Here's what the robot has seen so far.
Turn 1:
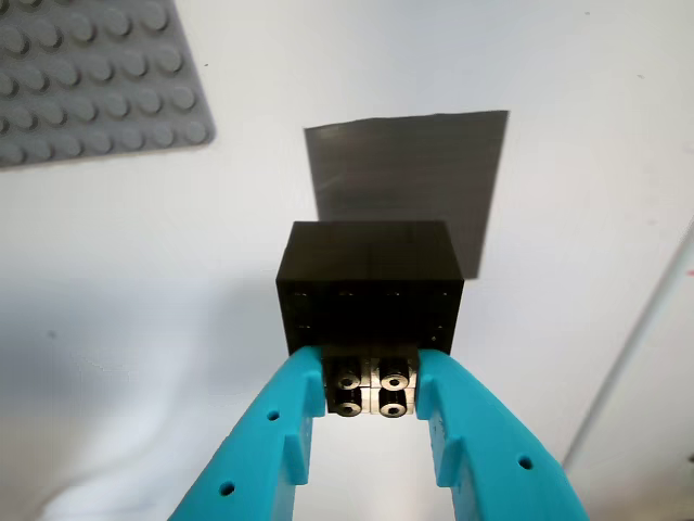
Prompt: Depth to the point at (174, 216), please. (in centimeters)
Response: About 11.1 cm

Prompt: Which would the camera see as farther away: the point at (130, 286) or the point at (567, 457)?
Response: The point at (567, 457)

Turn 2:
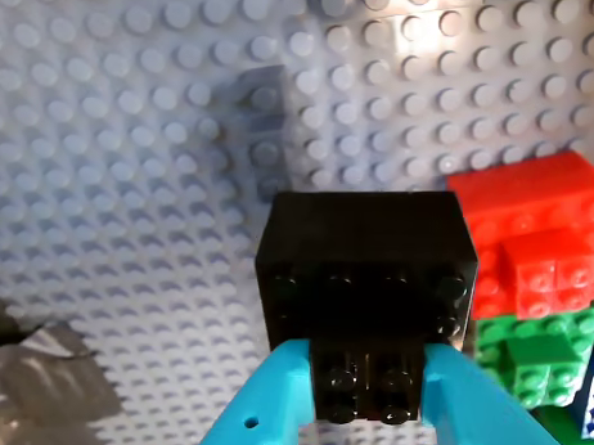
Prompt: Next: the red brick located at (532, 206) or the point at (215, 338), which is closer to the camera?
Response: The red brick located at (532, 206)

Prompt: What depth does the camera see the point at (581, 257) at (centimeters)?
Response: About 8.0 cm

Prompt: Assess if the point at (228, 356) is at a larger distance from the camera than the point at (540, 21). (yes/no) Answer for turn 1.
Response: Yes

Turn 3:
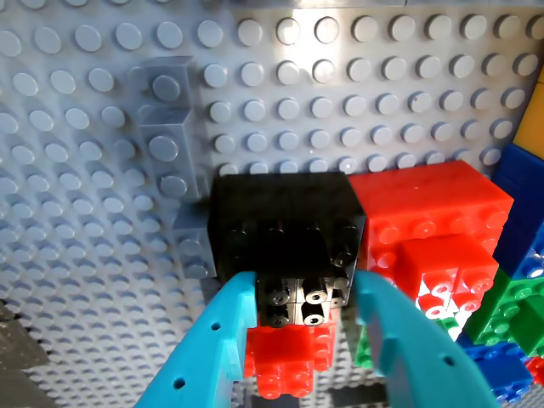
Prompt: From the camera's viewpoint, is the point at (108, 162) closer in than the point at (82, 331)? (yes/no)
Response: Yes

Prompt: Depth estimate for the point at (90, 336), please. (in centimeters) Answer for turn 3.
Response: About 10.6 cm

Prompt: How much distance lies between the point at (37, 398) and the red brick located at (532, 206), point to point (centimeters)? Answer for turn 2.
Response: About 15.8 cm

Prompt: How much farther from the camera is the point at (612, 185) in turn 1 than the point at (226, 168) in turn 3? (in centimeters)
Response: 4.3 cm

